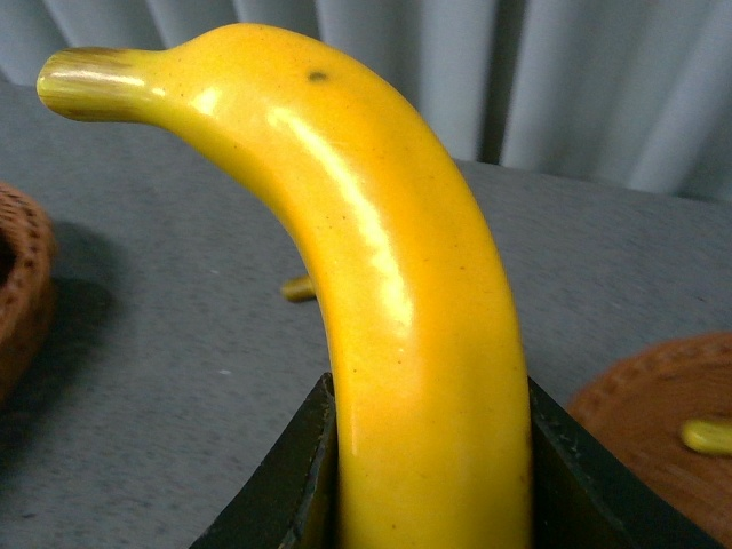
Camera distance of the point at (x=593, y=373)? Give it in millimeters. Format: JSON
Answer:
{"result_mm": 285}
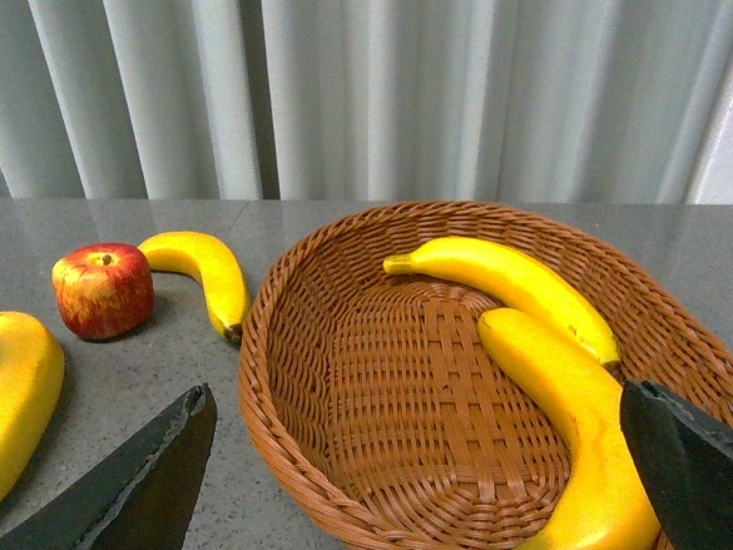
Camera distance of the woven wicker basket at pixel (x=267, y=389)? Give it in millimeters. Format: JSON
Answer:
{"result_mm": 233}
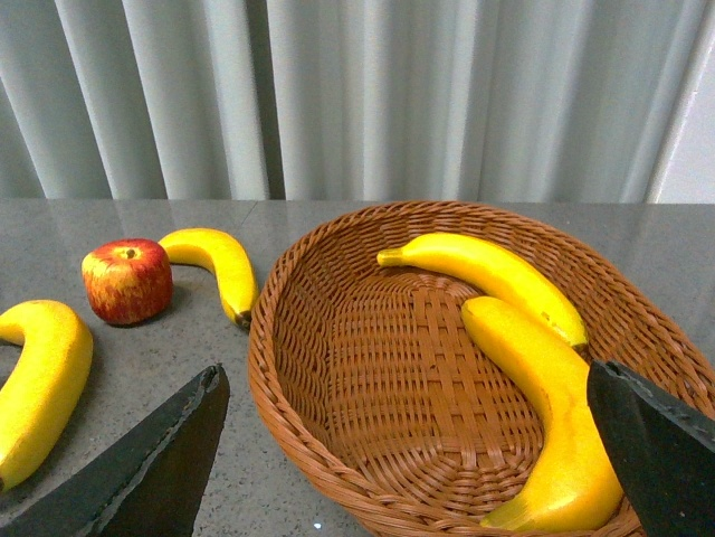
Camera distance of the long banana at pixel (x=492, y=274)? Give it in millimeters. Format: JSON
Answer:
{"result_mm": 371}
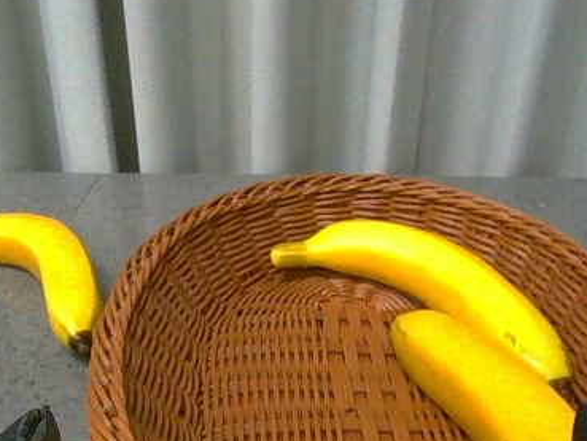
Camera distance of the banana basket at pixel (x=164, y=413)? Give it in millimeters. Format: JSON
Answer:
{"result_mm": 282}
